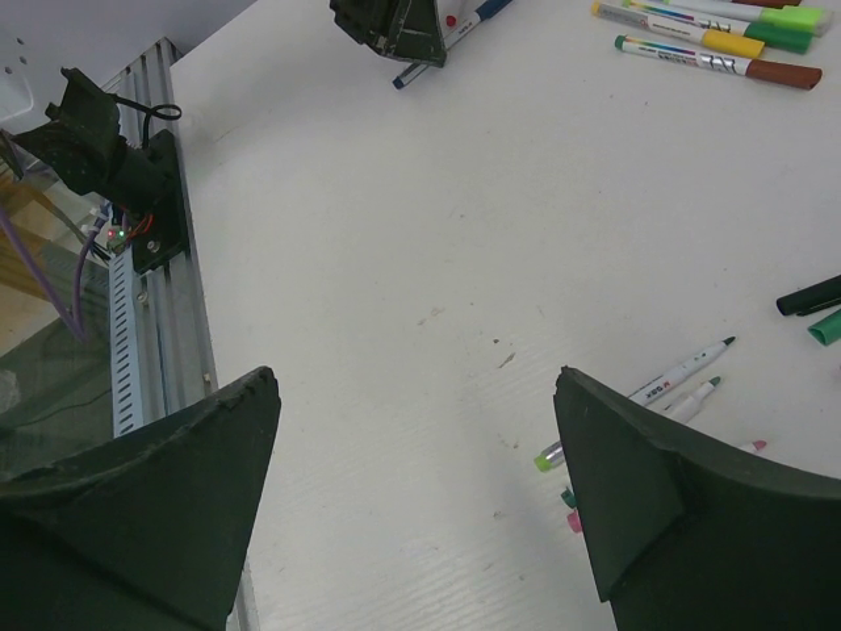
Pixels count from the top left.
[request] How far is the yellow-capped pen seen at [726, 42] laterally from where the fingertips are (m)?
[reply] 0.214 metres right
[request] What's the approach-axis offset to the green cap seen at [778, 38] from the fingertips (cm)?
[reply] 28.1 centimetres
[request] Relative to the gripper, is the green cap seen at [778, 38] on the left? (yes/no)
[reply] no
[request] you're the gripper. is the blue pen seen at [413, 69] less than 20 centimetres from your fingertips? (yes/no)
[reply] no
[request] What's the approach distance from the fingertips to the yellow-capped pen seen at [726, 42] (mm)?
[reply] 294 millimetres
